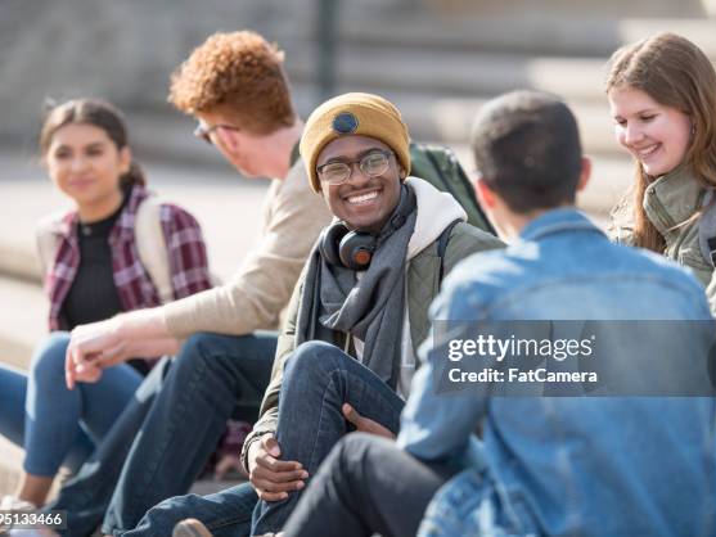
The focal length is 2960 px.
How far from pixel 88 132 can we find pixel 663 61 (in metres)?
2.69

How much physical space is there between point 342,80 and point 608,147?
3.63 metres

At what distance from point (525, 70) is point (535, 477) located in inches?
372

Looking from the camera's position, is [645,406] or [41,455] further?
[41,455]

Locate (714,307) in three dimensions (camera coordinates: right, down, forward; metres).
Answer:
(0.77, 0.08, 6.37)

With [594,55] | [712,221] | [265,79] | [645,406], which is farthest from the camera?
[594,55]

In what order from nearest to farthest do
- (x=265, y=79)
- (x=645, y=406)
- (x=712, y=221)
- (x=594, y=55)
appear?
(x=645, y=406) < (x=712, y=221) < (x=265, y=79) < (x=594, y=55)

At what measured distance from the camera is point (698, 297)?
4972 millimetres

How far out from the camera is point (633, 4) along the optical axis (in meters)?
14.9

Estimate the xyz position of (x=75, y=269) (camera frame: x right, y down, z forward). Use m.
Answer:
(-0.83, 0.00, 8.73)

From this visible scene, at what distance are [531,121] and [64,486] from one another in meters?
3.17

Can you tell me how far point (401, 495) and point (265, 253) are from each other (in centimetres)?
270

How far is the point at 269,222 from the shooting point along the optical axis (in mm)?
8055

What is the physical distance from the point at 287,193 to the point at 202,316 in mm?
393

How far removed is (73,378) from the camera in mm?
7790

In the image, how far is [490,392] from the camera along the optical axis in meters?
5.00

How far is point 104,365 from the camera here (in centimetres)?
789

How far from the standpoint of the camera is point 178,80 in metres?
8.15

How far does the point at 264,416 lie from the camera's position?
21.5ft

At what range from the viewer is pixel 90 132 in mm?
8853

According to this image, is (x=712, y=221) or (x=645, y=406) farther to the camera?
(x=712, y=221)

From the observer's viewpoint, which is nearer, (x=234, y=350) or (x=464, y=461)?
(x=464, y=461)

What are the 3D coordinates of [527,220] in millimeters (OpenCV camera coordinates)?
(289, -82, 5039)
